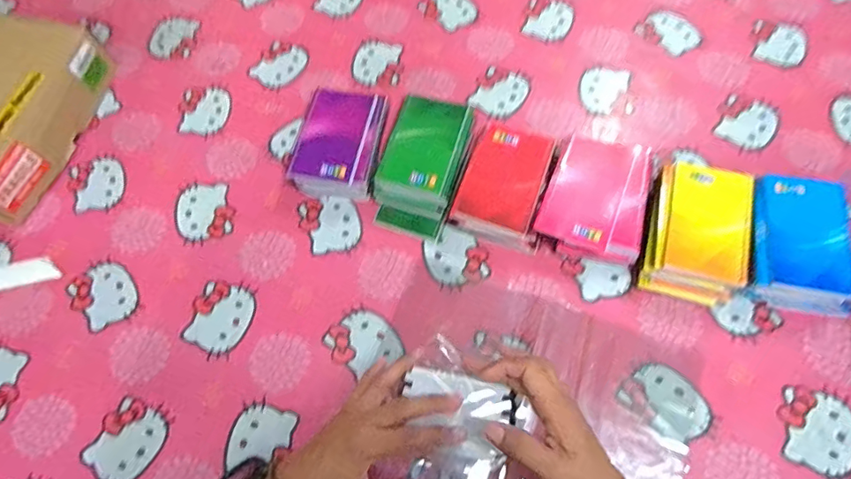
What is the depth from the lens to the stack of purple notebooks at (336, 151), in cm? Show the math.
Edge pixels: (348, 91), (324, 196)
True size across the view ≈ 13.5 cm
Size in pixels = sqrt((348 - 324)^2 + (196 - 91)^2) = 108 px
Focal length ≈ 500 px
Distance = focal length * true size / size in pixels = 500 * 13.5 / 108 = 62.5 cm
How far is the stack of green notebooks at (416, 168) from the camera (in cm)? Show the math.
Edge pixels: (443, 101), (397, 230)
True size across the view ≈ 16.8 cm
Size in pixels = sqrt((443 - 397)^2 + (230 - 101)^2) = 137 px
Distance = focal length * true size / size in pixels = 500 * 16.8 / 137 = 61.3 cm
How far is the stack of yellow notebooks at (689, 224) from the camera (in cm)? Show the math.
Edge pixels: (711, 166), (688, 301)
True size across the view ≈ 15.3 cm
Size in pixels = sqrt((711 - 688)^2 + (301 - 166)^2) = 137 px
Distance = focal length * true size / size in pixels = 500 * 15.3 / 137 = 55.8 cm
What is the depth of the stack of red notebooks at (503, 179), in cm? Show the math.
Edge pixels: (520, 128), (489, 240)
True size across the view ≈ 13.9 cm
Size in pixels = sqrt((520 - 489)^2 + (240 - 128)^2) = 116 px
Distance = focal length * true size / size in pixels = 500 * 13.9 / 116 = 59.9 cm
